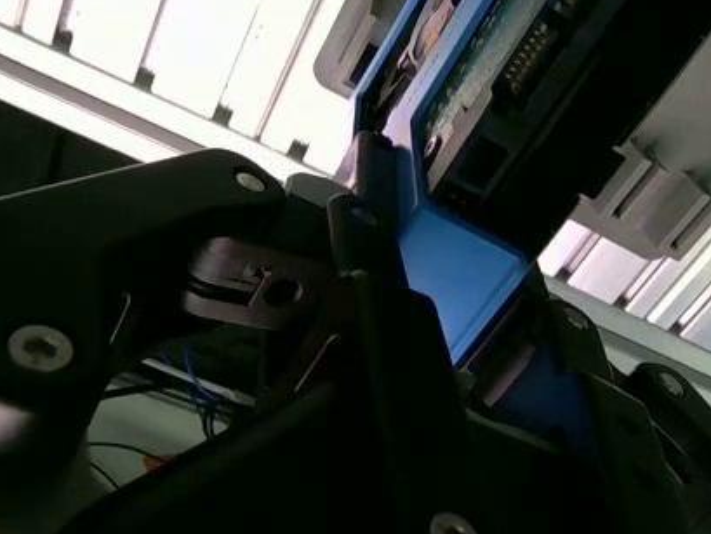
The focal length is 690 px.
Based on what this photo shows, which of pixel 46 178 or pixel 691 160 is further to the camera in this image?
pixel 46 178

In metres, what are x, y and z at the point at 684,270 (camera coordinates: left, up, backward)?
(-0.180, -0.002, -0.369)

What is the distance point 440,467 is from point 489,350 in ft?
0.21

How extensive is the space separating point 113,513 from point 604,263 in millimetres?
345

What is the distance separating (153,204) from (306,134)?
249 mm

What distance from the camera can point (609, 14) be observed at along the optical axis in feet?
0.35

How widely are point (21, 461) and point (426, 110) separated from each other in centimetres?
11.4

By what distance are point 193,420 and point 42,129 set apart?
0.61 meters

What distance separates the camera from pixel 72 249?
0.08 metres

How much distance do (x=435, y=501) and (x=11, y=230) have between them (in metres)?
0.06

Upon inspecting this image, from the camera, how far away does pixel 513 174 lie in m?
0.12

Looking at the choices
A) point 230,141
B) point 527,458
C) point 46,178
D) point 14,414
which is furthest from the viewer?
point 46,178

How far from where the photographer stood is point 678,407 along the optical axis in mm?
111

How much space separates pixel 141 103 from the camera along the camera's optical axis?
336mm

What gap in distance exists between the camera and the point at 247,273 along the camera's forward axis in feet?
0.37

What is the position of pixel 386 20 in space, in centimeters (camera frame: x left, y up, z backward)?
(-1.4, 10.8, -29.9)

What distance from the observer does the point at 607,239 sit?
352mm

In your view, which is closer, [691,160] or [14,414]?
[14,414]

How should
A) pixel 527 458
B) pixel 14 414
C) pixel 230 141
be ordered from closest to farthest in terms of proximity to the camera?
pixel 14 414 → pixel 527 458 → pixel 230 141

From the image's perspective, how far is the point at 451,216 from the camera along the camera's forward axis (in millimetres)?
127

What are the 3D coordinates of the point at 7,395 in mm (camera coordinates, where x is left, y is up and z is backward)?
(33, -12, -66)

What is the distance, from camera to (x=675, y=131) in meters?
0.32

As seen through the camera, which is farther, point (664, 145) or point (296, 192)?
point (664, 145)
